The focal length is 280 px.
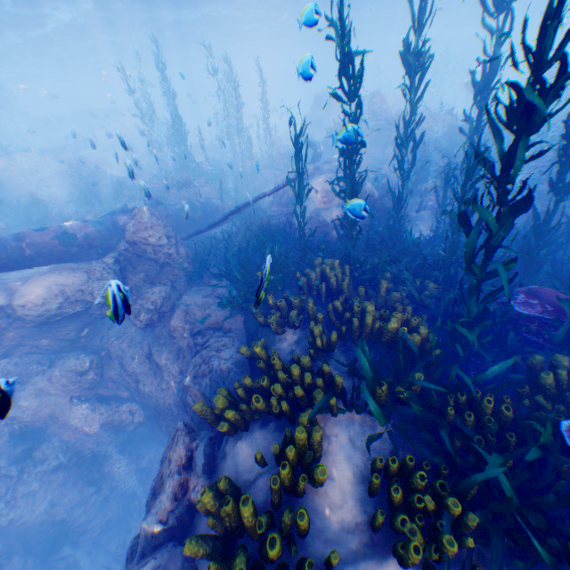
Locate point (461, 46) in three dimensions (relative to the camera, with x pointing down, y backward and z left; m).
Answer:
(-65.93, -78.88, -48.93)

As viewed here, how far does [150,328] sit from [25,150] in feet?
81.2

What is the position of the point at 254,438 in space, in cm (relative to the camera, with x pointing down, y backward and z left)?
(224, -415, 45)

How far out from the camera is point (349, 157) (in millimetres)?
5926

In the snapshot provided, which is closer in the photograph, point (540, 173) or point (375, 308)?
point (375, 308)

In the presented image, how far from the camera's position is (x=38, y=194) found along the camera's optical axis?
19.3 metres

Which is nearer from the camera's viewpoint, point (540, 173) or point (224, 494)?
point (224, 494)

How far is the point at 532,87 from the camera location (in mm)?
2943

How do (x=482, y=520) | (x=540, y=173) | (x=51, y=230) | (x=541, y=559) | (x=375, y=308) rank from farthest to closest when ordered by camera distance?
(x=540, y=173), (x=51, y=230), (x=375, y=308), (x=482, y=520), (x=541, y=559)

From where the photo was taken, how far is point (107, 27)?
28156 millimetres

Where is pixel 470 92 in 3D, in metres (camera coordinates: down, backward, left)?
(-17.75, -26.23, -17.09)

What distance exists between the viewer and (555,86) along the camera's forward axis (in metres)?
3.02

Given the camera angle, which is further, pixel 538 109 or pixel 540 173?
pixel 540 173

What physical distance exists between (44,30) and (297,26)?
90.8ft

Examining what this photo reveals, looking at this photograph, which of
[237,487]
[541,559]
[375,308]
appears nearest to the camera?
[541,559]

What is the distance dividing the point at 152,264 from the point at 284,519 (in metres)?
8.21

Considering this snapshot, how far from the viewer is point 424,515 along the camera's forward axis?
10.1 ft

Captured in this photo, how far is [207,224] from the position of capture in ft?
32.3

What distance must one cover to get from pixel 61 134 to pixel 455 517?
176 ft

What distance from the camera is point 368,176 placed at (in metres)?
16.0

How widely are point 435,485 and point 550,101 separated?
419 cm

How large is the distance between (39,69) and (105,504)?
59999mm

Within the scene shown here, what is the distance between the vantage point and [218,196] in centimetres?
1589
